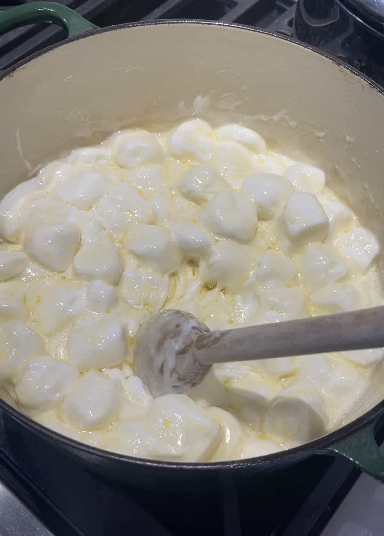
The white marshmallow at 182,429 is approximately 0.030 m in width.
